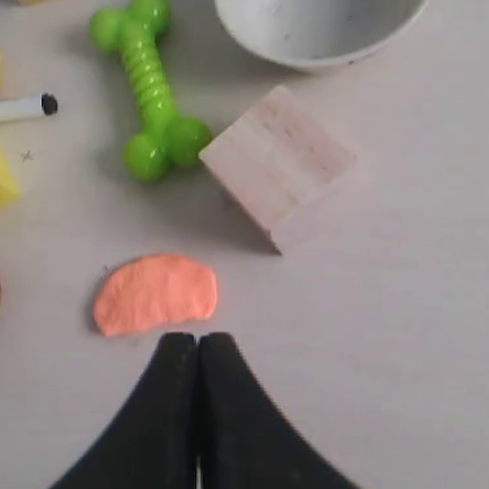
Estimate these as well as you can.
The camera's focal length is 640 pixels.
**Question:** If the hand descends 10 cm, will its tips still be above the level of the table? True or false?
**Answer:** true

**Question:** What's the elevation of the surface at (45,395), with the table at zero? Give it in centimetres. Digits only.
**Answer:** 0.0

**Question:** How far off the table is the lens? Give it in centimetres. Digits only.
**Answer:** 37.1

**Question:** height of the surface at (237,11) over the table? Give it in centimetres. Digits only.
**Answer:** 3.7

